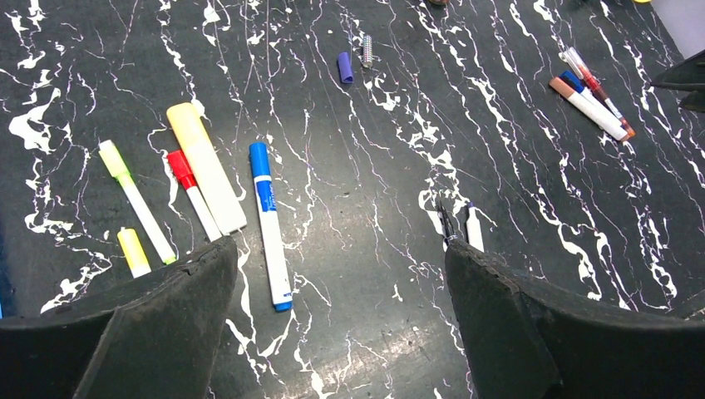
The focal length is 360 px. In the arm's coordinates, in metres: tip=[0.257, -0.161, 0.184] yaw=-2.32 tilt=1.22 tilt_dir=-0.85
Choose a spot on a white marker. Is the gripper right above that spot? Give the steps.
White marker: pixel (280, 286)
Where the gripper would land: (290, 283)
Offset right in the image: about -0.008 m
Offset up in the image: about -0.002 m
Image right, in the arm's axes = (cos(yaw), sin(yaw)) = (cos(-2.32), sin(-2.32)) = (-0.681, -0.732)
Image up, in the arm's axes = (-sin(yaw), cos(yaw)) = (0.732, -0.681)
Move = offset right * image right + offset up * image up = -0.008 * (-0.681, -0.732) + (-0.002) * (0.732, -0.681) = (0.004, 0.007) m
New position = tip + move = (0.257, -0.161) + (0.004, 0.007) = (0.261, -0.154) m
Distance to move = sqrt(0.004^2 + 0.007^2) = 0.008 m
Lined up (within 0.02 m)? 0.008 < 0.02, so yes
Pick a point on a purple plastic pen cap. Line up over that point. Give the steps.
Purple plastic pen cap: pixel (343, 58)
Where the gripper would land: (290, 283)
Offset right in the image: about 0.042 m
Offset up in the image: about 0.231 m
Image right, in the arm's axes = (cos(yaw), sin(yaw)) = (cos(-2.32), sin(-2.32)) = (-0.681, -0.732)
Image up, in the arm's axes = (-sin(yaw), cos(yaw)) = (0.732, -0.681)
Move = offset right * image right + offset up * image up = 0.042 * (-0.681, -0.732) + 0.231 * (0.732, -0.681) = (0.140, -0.188) m
New position = tip + move = (0.257, -0.161) + (0.140, -0.188) = (0.397, -0.349) m
Distance to move = sqrt(0.140^2 + (-0.188)^2) = 0.234 m
Lined up before moving (within 0.02 m)? 0.234 >= 0.02, so no
